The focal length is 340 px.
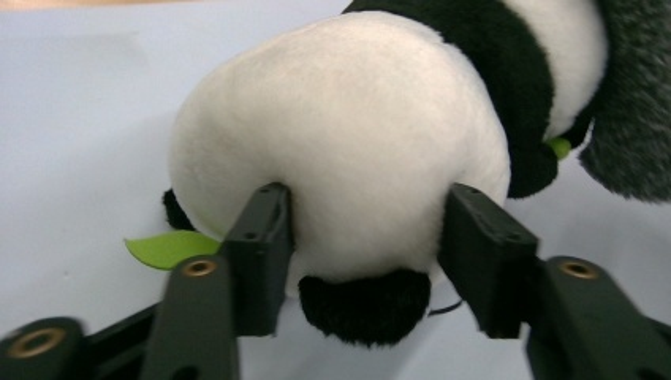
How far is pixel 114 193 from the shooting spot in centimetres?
17.0

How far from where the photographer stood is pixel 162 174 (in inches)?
7.30

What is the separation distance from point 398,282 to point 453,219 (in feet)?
0.118

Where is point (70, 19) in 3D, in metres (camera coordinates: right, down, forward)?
(-0.181, -0.117, 0.233)

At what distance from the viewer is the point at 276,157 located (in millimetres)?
94

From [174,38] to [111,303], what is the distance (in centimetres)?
20.1

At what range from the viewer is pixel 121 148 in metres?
0.187

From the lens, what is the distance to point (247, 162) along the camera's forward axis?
98 millimetres

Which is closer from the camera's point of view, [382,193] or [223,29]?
[382,193]

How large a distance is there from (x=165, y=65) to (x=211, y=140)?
0.175 meters

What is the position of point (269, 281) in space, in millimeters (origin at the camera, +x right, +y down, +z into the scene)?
(-14, 20, 74)

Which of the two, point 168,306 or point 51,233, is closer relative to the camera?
point 168,306

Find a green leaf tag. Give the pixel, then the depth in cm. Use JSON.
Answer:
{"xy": [168, 246], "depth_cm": 16.3}

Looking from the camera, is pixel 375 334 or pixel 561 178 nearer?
pixel 375 334

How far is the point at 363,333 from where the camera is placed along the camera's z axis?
11.3cm

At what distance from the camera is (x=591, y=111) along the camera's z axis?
178 mm

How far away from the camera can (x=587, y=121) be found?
182mm

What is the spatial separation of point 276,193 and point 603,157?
0.643 feet
